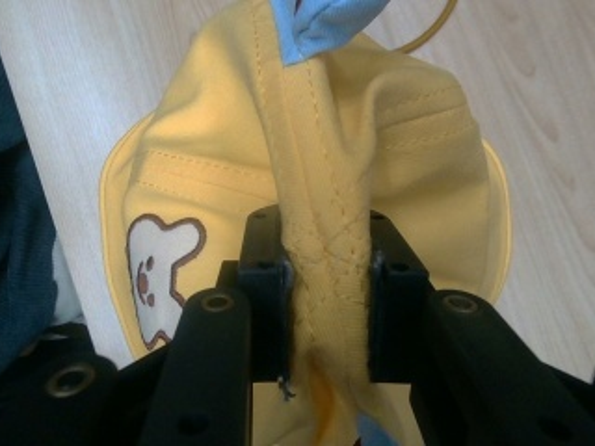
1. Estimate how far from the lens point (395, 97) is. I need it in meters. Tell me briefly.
The camera is separated from point (395, 97) by 0.115 m.
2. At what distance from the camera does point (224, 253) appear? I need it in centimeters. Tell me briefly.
The distance from the camera to point (224, 253) is 11.5 cm.
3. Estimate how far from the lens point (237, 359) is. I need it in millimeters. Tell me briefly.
Measured from the camera, point (237, 359) is 58 mm away.
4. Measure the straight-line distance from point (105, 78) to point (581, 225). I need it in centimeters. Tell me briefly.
Measured point to point, point (105, 78) and point (581, 225) are 35.1 cm apart.
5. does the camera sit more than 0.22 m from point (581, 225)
Yes.
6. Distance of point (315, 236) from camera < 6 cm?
No.
